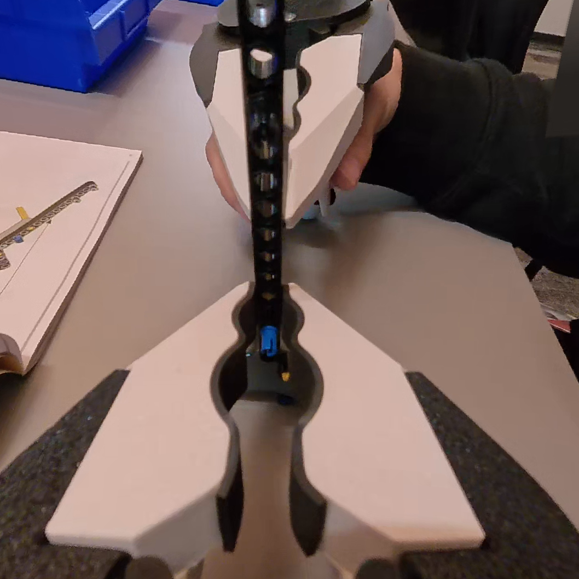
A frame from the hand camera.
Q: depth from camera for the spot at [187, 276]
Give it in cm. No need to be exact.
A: About 25 cm
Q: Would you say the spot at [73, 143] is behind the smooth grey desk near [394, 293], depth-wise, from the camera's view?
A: Yes
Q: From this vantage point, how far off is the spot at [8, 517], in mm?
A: About 61 mm
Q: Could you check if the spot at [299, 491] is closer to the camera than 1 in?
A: No
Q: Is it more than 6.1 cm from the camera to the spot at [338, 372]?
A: Yes
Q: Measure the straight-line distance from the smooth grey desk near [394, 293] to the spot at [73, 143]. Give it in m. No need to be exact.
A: About 0.25 m
